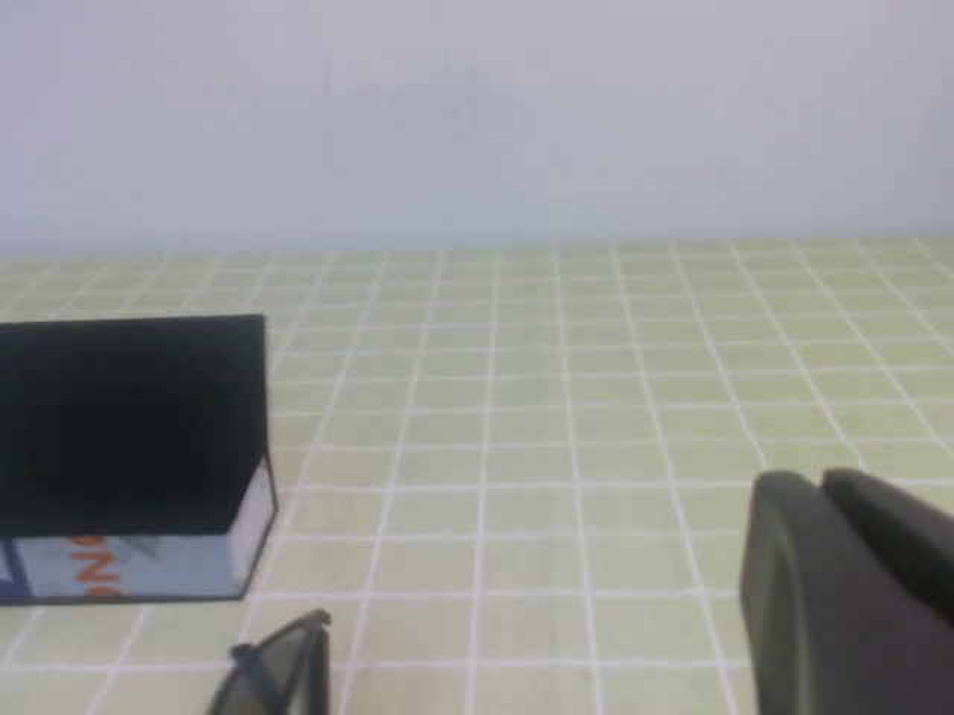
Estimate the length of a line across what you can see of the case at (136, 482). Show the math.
True size ≈ 13.1 cm
Opposite edges: (132, 319), (139, 600)
Apparent size = sqrt((139 - 132)^2 + (600 - 319)^2) = 281 px
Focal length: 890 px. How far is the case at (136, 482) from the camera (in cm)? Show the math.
Distance = focal length * true size / apparent size = 890 * 13.1 / 281 = 41.5 cm
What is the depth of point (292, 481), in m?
0.47
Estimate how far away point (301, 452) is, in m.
0.49
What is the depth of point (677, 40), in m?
0.67
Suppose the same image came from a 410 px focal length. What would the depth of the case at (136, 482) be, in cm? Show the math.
Distance = focal length * true size / apparent size = 410 * 13.1 / 281 = 19.1 cm
